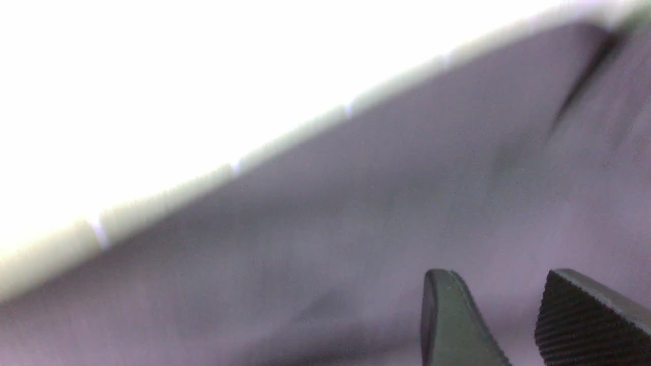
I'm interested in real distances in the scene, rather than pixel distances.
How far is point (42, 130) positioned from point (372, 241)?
0.116m

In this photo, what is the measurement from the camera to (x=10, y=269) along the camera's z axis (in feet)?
0.453

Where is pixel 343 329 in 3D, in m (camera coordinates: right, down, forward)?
(0.006, 0.053, 0.173)

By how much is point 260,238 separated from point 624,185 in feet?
0.575

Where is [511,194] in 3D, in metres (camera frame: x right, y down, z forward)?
(0.080, 0.003, 0.200)

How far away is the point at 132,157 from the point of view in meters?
0.148

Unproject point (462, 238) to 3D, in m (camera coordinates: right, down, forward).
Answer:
(0.056, 0.021, 0.191)

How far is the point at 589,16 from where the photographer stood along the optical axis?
214mm

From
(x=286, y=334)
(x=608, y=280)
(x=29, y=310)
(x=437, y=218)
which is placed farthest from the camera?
(x=608, y=280)

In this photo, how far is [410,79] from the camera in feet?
0.595

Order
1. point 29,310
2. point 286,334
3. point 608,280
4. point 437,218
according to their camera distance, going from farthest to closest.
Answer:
1. point 608,280
2. point 437,218
3. point 286,334
4. point 29,310

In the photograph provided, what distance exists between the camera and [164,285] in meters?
0.150

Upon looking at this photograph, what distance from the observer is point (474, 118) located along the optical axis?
0.647ft

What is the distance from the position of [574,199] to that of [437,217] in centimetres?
7.2

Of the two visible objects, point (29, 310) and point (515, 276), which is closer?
point (29, 310)

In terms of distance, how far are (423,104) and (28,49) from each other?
0.137 metres

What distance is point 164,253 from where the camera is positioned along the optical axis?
15.0 cm

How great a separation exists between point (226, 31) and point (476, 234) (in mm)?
127

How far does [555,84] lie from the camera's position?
210mm

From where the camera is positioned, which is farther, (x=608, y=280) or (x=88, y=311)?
(x=608, y=280)

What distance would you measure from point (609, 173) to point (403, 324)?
12.4cm

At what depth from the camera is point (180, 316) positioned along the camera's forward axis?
0.151 meters

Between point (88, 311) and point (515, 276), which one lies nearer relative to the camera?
point (88, 311)
